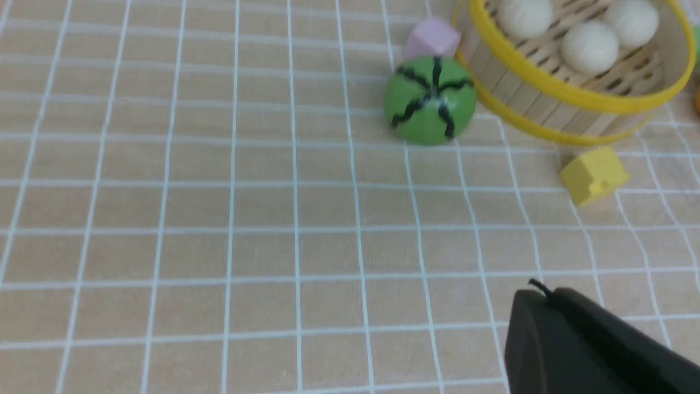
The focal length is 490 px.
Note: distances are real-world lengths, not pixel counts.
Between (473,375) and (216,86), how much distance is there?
0.307 m

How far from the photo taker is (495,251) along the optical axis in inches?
15.50

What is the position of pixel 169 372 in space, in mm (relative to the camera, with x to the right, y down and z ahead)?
(-115, 107, 314)

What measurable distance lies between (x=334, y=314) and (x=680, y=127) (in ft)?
1.320

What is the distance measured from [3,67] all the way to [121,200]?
158mm

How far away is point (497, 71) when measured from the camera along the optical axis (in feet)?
1.416

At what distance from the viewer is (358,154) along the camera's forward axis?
414 millimetres

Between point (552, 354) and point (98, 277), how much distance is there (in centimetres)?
31.9

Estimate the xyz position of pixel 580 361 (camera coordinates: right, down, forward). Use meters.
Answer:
(0.041, 0.028, 0.088)

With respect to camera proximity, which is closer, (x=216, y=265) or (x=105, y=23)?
(x=216, y=265)

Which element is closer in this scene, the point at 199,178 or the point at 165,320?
the point at 165,320

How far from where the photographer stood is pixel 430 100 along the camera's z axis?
0.369 m

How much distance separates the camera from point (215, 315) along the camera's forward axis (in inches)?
13.15

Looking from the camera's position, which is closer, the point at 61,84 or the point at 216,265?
the point at 216,265

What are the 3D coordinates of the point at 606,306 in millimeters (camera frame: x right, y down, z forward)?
(199, 81, 389)

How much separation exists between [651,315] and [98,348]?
0.404 metres

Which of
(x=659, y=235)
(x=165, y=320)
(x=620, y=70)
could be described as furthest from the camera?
(x=620, y=70)

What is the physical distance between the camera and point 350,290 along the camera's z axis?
358mm

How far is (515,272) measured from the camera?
388 millimetres

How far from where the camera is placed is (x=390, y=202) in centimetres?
39.7

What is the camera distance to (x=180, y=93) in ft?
1.350

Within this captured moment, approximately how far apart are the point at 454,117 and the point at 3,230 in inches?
12.93

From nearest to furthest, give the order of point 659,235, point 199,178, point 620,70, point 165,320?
point 165,320 < point 199,178 < point 659,235 < point 620,70
